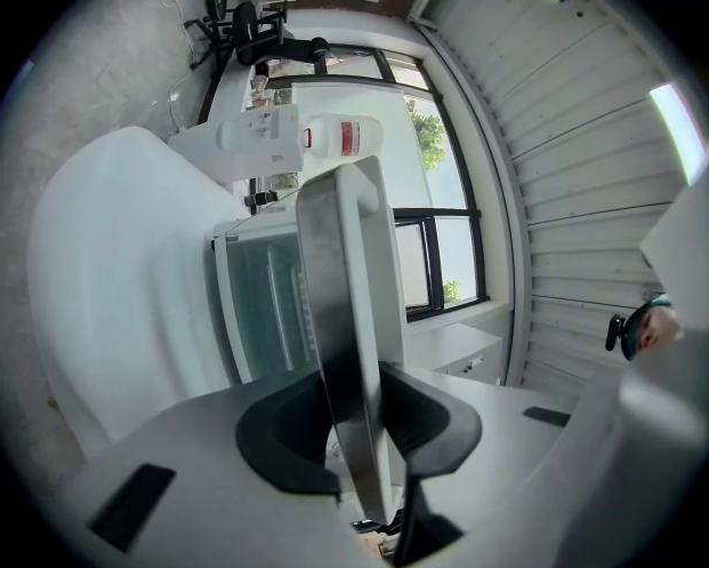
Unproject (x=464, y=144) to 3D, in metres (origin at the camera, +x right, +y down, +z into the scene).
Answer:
(1.314, -1.678, 1.513)

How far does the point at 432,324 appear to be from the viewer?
1343 millimetres

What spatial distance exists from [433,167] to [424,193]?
1.284 feet

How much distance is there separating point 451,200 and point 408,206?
584 millimetres

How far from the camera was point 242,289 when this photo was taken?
0.744ft

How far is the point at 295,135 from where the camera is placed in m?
0.68

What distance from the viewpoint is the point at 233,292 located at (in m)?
0.22

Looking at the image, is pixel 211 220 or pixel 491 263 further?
pixel 491 263

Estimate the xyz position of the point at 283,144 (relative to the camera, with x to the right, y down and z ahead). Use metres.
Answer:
(-0.367, -0.716, 0.707)

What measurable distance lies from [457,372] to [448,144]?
7.872 ft

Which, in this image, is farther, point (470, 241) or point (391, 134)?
point (470, 241)

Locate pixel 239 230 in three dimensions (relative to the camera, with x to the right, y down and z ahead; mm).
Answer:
(-152, -70, 198)

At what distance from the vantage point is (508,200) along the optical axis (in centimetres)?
130.7

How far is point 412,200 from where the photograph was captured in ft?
5.01

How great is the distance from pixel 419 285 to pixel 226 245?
5.322 feet

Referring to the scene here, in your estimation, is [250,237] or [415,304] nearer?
[250,237]

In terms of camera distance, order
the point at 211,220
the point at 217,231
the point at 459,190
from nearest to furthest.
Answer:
1. the point at 217,231
2. the point at 211,220
3. the point at 459,190

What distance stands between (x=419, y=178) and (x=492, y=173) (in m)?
0.81

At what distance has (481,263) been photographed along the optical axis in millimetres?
1699

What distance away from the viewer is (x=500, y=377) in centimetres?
152.3

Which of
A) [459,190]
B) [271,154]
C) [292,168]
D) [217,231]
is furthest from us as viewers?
[459,190]

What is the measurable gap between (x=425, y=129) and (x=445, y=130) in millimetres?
339

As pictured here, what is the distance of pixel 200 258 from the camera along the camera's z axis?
0.654 feet
